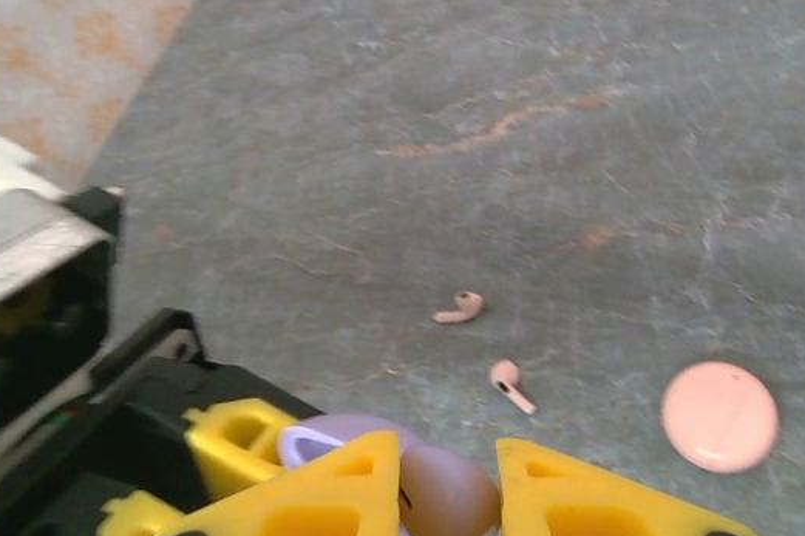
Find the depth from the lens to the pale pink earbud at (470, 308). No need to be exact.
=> 14in.
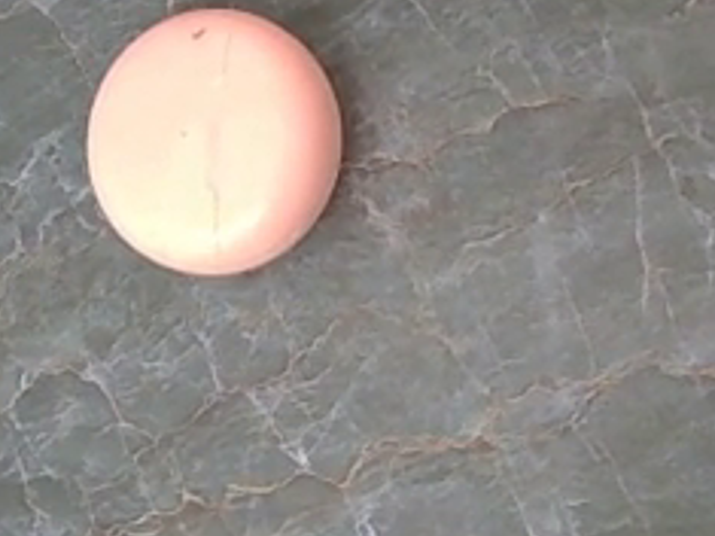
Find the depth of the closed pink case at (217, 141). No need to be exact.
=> 8in.
